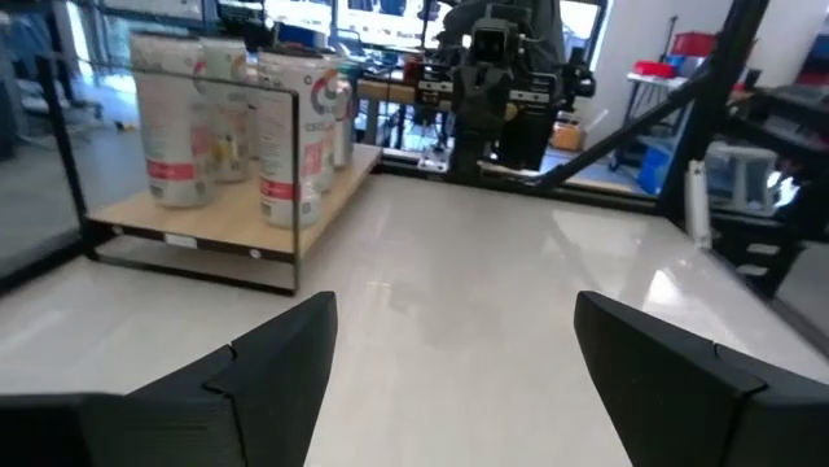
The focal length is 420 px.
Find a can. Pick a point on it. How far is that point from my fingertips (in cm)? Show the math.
Where the fingertips would meet: at (457, 312), depth ≈ 11.0 cm
Can: at (176, 142), depth ≈ 38.2 cm
Forward = object depth − fingertip depth = 38.2 − 11.0 = 27.2 cm
Right of the fingertips ≈ -23.2 cm
Down from the fingertips ≈ -10.7 cm
Distance = √(forward² + right² + down²) = √(27.2² + (-23.2)² + (-10.7)²) = 37.3 cm
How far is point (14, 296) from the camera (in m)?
0.33
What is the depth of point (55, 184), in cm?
233.6
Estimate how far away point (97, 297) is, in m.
0.35
